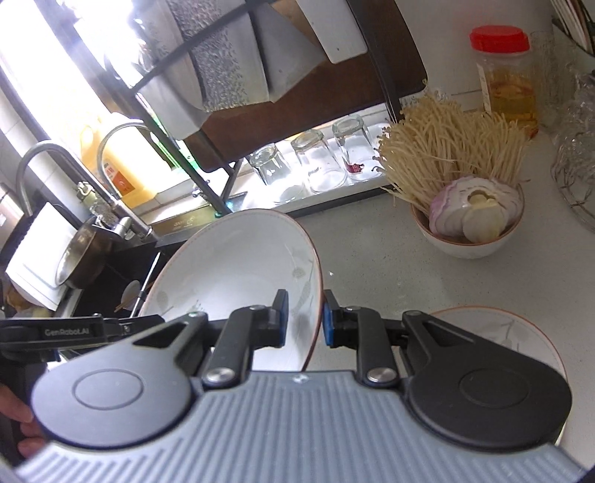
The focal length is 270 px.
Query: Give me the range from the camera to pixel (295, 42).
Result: About 25.7 cm
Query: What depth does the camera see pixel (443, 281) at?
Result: About 26.2 cm
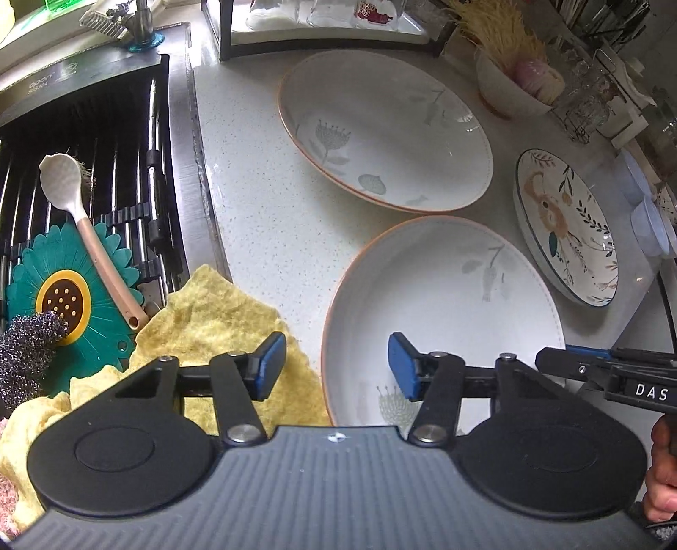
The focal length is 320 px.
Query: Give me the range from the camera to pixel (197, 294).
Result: About 17.6 cm
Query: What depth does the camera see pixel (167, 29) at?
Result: About 26.5 cm
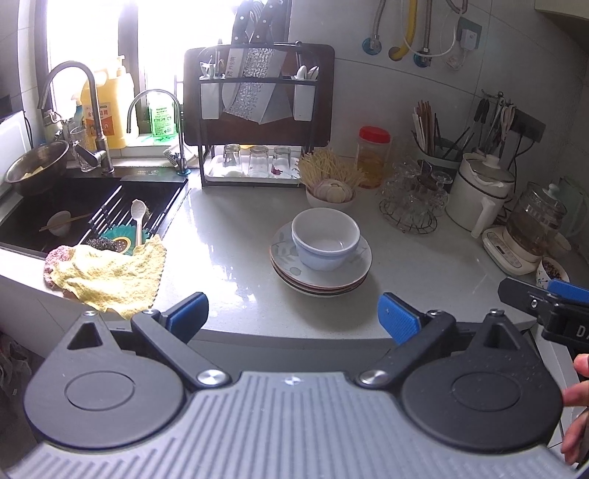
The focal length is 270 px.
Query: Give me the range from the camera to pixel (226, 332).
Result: About 41.2 cm
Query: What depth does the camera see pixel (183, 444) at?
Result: About 3.6 cm
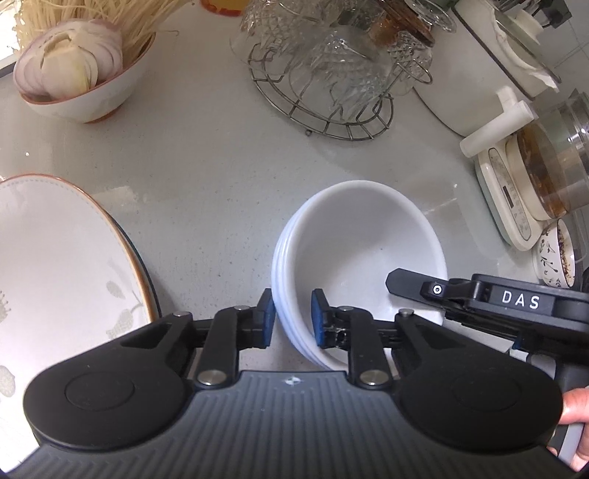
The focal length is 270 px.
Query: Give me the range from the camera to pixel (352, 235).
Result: About 18.8 cm
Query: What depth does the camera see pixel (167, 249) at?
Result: About 17.9 cm
